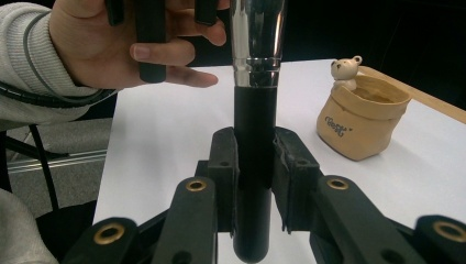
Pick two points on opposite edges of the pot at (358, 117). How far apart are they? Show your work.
True size ≈ 7.4 cm
Opposite edges: (330, 95), (393, 128)
Size in the image = √((393 - 330)² + (128 - 95)²) = 71 px
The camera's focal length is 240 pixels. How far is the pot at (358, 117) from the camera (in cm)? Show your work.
Distance from the camera = focal length · true size / size in the image = 240 · 7.4 / 71 = 25.0 cm
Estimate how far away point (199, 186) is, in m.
0.07
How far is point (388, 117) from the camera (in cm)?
24.3
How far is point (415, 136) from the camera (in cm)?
32.6
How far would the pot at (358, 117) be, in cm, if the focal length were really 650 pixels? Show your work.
Distance from the camera = focal length · true size / size in the image = 650 · 7.4 / 71 = 67.7 cm
